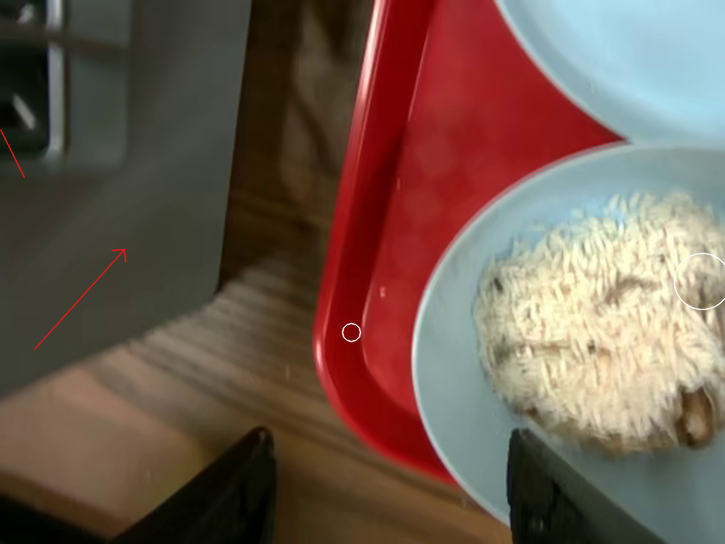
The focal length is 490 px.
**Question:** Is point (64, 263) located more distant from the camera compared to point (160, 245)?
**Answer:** no

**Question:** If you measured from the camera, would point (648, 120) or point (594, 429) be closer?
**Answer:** point (648, 120)

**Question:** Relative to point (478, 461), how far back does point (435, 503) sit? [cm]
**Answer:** 5.7

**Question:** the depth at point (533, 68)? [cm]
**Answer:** 14.9

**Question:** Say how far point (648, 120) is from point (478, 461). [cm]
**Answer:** 11.3

